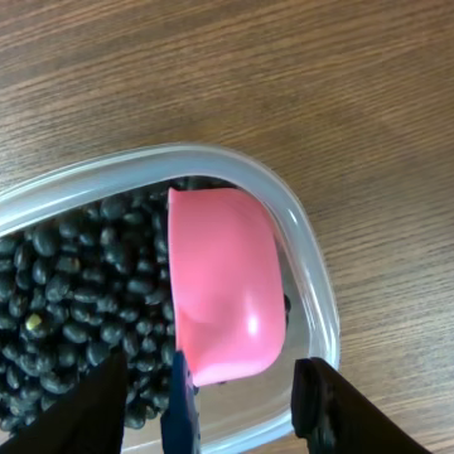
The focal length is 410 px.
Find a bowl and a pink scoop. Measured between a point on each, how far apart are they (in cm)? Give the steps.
Bowl: at (244, 405), depth ≈ 16.3 cm
Pink scoop: at (225, 262), depth ≈ 13.8 cm
Difference in the image plane ≈ 6.0 cm
Depth difference = 16.3 - 13.8 = 2.5 cm
Distance = sqrt(difference in the image plane^2 + depth difference^2) = sqrt(6.0^2 + 2.5^2) = 6.5 cm
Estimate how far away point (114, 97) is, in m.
0.20
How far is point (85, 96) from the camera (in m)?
0.20
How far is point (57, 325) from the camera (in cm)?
15.9
